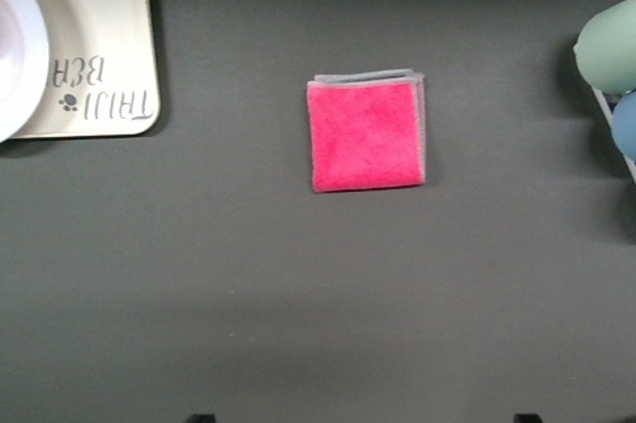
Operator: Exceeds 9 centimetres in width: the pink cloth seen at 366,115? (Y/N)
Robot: Y
